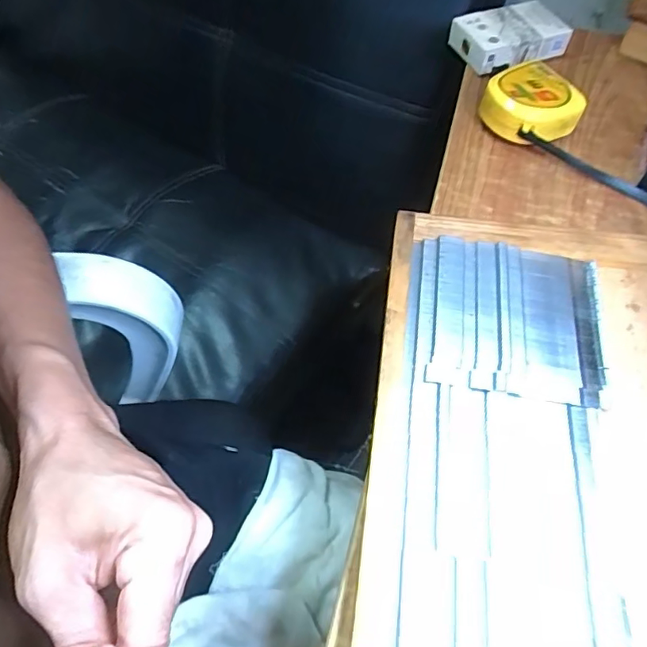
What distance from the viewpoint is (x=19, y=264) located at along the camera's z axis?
1.076ft

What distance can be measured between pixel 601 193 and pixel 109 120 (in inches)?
38.07

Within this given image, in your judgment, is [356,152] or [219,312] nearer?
[219,312]

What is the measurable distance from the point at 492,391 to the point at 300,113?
69.8cm

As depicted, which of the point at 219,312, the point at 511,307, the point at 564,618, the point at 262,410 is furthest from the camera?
the point at 219,312

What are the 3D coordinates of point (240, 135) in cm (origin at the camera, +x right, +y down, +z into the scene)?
(-15.6, -35.5, 96.5)

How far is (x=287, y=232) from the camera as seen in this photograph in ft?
2.74

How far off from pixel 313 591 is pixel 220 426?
0.26 meters

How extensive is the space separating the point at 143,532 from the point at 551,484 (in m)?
0.20

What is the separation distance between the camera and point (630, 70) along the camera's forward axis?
456 millimetres

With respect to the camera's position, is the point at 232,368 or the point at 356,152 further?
the point at 356,152

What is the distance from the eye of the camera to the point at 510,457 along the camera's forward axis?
26.8 cm

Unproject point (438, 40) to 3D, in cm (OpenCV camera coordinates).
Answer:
(14.9, -36.6, 66.1)

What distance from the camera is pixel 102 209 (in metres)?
0.85

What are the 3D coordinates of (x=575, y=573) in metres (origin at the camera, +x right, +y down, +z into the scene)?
(0.118, 0.118, 0.241)

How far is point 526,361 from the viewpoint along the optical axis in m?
0.29

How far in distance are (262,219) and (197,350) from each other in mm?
271

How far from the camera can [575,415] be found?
279 mm

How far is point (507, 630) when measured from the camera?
22.6 centimetres

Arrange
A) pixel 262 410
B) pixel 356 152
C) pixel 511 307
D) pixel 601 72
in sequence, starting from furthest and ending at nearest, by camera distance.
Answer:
pixel 356 152, pixel 262 410, pixel 601 72, pixel 511 307

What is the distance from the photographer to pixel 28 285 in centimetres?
32.0

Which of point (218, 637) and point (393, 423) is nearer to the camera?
point (393, 423)

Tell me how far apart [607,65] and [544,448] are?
37.4 centimetres
